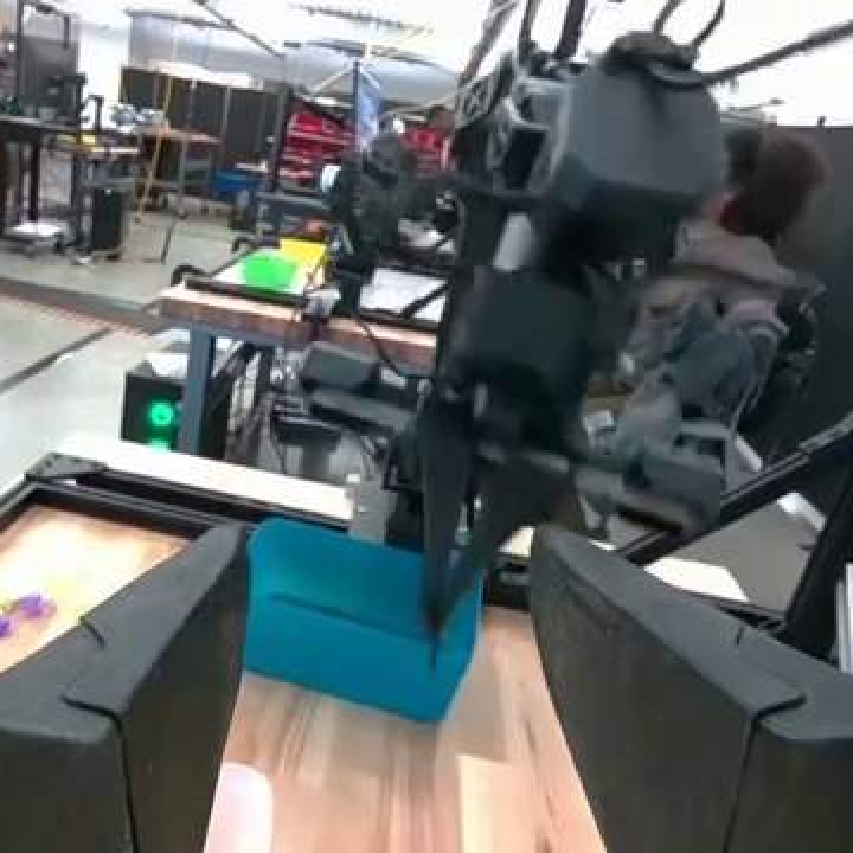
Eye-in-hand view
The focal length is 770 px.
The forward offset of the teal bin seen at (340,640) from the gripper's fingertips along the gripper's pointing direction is 35cm.
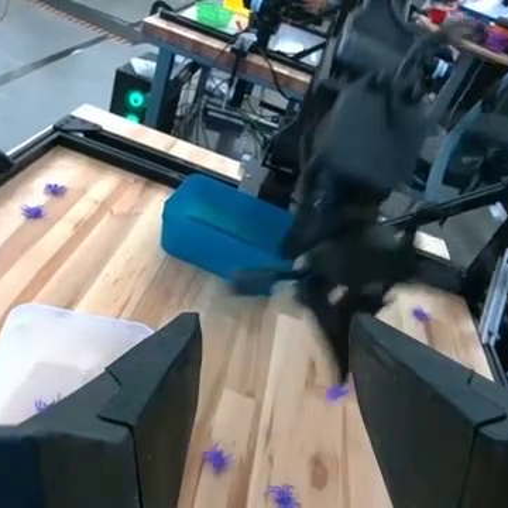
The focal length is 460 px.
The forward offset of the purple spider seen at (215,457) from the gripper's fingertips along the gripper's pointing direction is 23cm.
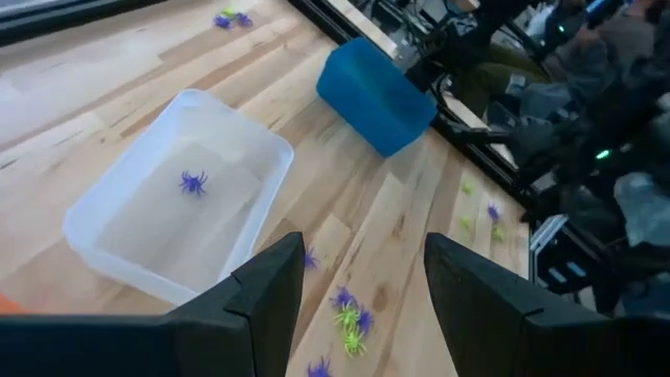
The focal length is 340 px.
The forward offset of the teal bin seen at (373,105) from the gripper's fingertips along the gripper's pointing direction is 42cm.
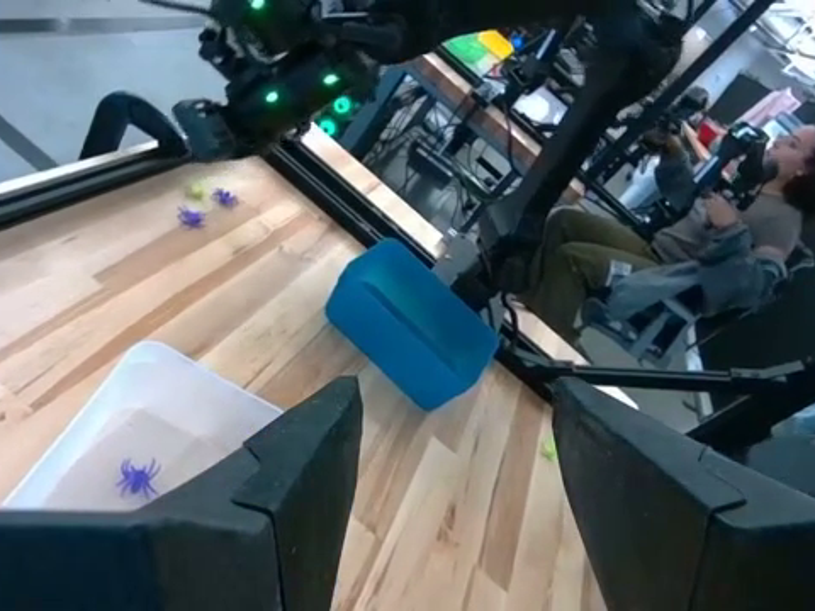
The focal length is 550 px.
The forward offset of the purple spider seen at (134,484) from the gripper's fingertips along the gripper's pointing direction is 22cm.
